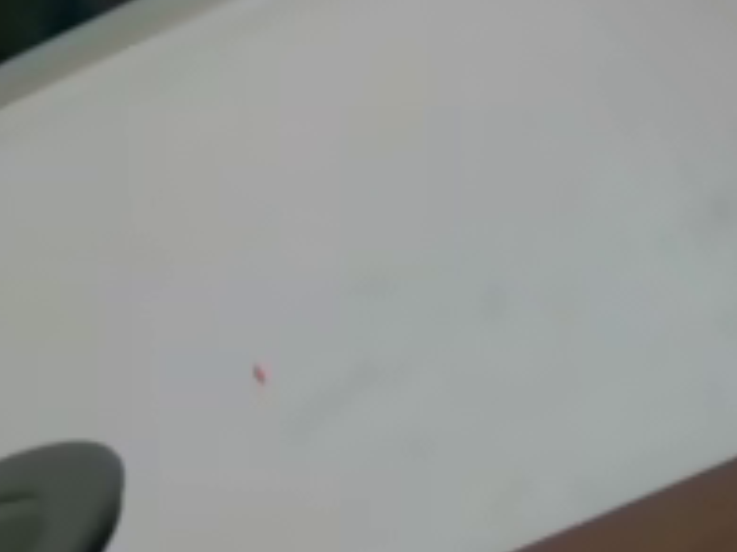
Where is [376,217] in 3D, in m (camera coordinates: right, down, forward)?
(0.007, -0.032, 0.682)

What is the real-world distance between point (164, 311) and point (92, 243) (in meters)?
0.053

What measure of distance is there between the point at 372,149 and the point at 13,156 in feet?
0.621

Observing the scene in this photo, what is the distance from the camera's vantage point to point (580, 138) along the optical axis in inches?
25.81

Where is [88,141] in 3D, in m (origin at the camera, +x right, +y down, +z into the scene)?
(-0.143, -0.071, 0.687)

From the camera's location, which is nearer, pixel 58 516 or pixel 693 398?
pixel 58 516

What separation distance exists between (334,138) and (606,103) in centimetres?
14.6

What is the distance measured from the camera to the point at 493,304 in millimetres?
691

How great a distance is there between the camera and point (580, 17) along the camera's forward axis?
635mm

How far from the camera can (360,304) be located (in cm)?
70.0

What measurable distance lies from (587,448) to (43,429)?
0.313 meters

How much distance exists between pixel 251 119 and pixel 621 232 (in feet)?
0.682

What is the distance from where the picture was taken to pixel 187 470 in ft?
2.444

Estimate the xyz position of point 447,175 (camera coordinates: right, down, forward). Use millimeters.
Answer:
(45, -54, 671)

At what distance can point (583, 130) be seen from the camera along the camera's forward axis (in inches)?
25.74

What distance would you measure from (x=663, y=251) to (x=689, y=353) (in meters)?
0.064

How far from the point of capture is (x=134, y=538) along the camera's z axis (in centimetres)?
76.4

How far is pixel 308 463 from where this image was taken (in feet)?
2.413

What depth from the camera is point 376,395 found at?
2.353ft
